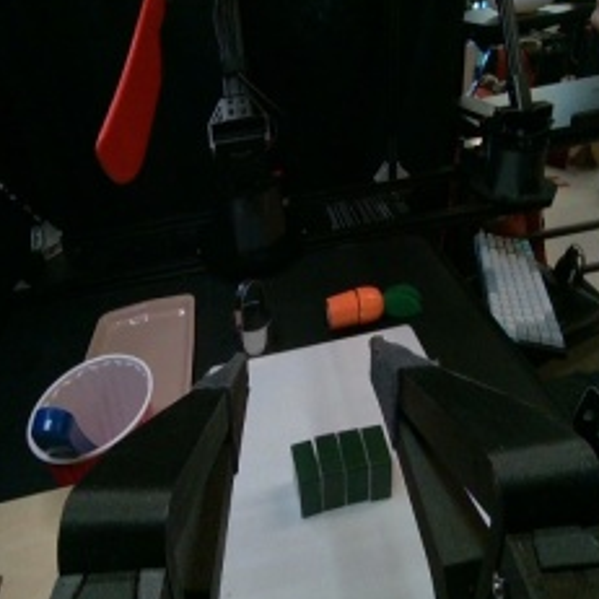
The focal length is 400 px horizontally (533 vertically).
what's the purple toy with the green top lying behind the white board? it's orange, not purple; looks like a toy carrot
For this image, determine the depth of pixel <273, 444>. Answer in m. 0.450m
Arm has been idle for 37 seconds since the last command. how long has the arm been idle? The arm has been idle for 37 seconds.
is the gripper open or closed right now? open
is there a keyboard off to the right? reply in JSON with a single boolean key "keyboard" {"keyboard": true}
